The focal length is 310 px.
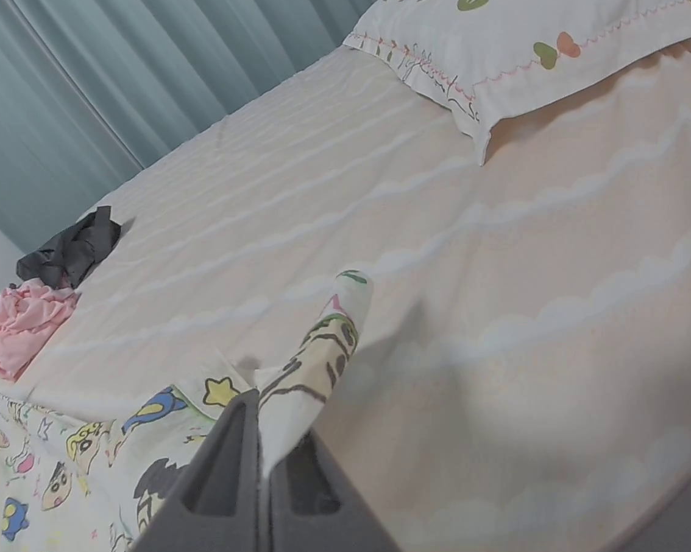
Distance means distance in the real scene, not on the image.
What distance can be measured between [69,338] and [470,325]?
491 mm

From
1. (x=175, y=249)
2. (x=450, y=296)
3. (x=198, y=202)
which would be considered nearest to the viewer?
(x=450, y=296)

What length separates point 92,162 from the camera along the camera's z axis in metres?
1.268

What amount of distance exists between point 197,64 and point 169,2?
0.303m

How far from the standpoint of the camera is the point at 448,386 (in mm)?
146

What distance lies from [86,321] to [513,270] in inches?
19.51

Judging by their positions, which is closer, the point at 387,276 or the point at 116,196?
the point at 387,276

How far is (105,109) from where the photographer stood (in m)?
1.095

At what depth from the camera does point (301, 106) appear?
558 millimetres

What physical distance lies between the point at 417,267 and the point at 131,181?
4.315 ft

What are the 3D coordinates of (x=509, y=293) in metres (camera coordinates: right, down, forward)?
(0.085, 0.010, 0.163)

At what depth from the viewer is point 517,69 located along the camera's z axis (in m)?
0.207

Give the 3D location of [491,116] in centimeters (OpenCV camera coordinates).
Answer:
(11.0, -10.8, 20.9)

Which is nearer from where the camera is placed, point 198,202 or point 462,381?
point 462,381

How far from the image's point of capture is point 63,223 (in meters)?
1.513

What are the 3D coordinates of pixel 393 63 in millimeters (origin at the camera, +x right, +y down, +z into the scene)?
(94, -329, 444)

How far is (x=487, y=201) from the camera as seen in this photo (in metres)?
0.206

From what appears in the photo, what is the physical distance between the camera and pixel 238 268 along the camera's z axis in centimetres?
28.1

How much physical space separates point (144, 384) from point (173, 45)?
1408 millimetres

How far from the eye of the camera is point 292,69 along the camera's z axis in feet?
3.744

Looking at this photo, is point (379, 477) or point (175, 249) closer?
point (379, 477)

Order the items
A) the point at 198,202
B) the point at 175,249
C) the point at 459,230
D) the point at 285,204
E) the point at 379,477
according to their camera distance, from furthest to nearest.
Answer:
the point at 198,202 → the point at 175,249 → the point at 285,204 → the point at 459,230 → the point at 379,477

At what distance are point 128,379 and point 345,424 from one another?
0.207 metres
